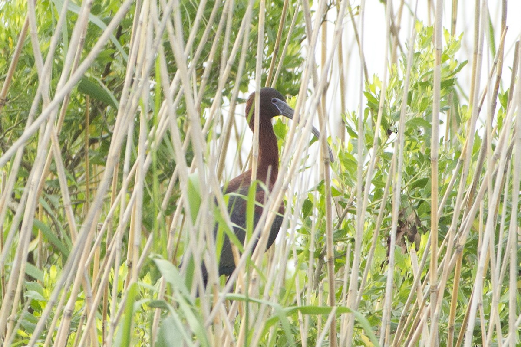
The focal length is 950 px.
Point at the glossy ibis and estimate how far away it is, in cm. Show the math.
Location: (263, 175)
Opposite edges: (229, 275), (278, 93)
Size in the image = √((278 − 229)² + (275 − 93)²) = 188 px
Actual size ≈ 29.0 cm
Depth = focal length × actual size / size in the image = 950 × 29.0 / 188 = 146.5 cm
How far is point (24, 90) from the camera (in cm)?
121.6
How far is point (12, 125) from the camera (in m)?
1.272
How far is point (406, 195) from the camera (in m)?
1.118
